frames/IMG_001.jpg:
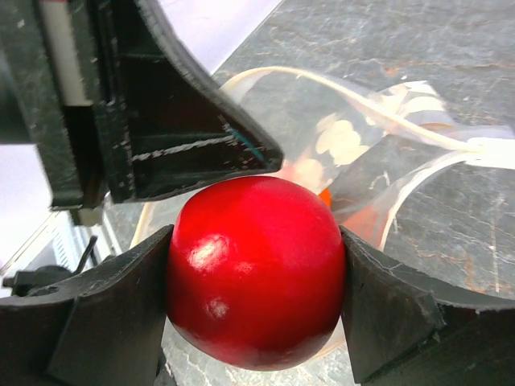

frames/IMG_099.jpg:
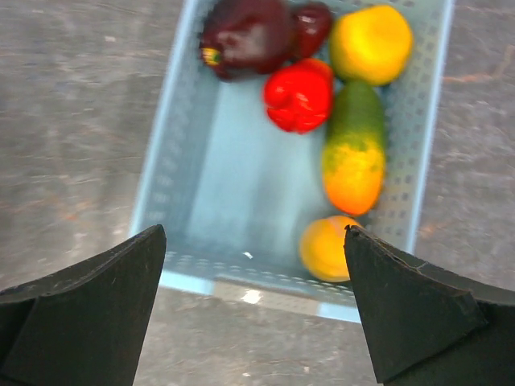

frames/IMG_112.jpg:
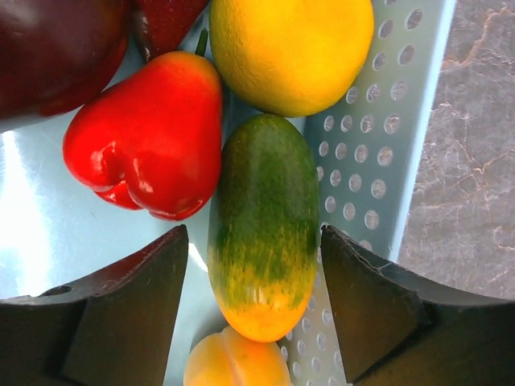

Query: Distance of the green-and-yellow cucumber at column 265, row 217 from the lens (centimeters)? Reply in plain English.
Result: The depth is 13.5 centimeters.
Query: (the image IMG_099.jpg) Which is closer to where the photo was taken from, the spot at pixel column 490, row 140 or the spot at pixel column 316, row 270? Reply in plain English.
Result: The spot at pixel column 316, row 270 is in front.
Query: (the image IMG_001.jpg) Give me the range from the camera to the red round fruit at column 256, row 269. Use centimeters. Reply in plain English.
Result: Close to 10.1 centimeters.
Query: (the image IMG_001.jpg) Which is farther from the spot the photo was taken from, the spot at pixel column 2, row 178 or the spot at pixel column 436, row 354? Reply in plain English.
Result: That would be the spot at pixel column 2, row 178.
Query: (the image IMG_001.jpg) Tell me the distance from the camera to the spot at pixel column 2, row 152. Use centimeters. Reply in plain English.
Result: It's 50.9 centimeters away.
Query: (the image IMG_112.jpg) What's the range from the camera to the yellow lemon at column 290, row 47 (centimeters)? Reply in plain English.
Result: 12.4 centimeters, roughly.
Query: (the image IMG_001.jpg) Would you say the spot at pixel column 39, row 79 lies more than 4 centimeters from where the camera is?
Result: yes
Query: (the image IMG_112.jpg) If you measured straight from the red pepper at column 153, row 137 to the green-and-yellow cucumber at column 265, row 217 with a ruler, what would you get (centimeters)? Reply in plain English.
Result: They're about 5.6 centimeters apart.
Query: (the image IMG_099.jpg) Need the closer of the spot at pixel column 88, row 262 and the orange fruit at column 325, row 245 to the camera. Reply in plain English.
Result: the spot at pixel column 88, row 262
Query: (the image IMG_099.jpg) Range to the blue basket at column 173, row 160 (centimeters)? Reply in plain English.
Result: Roughly 24.6 centimeters.
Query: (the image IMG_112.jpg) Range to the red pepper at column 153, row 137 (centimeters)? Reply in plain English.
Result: Its depth is about 11.7 centimeters.
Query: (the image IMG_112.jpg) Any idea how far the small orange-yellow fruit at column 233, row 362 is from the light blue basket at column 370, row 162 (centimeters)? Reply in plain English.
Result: Estimated: 12.7 centimeters.
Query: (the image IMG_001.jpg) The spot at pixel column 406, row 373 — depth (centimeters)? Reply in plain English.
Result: The camera is 7.6 centimeters from the spot at pixel column 406, row 373.
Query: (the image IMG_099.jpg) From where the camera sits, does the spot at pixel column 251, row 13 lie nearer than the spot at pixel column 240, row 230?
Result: yes
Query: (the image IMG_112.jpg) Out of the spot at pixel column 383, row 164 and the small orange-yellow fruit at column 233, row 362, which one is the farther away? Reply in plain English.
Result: The small orange-yellow fruit at column 233, row 362 is more distant.
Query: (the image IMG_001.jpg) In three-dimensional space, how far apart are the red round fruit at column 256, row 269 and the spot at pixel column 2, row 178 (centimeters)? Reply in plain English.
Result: ~61.7 centimeters
